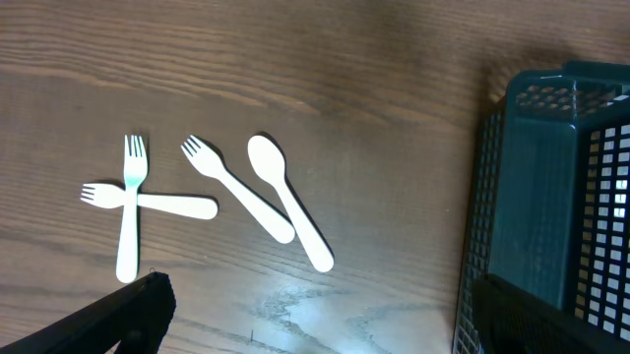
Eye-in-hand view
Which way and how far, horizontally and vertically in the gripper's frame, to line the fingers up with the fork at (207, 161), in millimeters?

120 millimeters to the left and 65 millimeters down.

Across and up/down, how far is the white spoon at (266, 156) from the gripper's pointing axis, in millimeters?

55 millimeters to the left and 59 millimeters down.

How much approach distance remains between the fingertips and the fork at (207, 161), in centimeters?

Approx. 24.9 centimeters.

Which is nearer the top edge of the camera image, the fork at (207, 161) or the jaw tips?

The fork at (207, 161).

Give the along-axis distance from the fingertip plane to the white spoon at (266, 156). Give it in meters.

Approx. 0.248 meters.

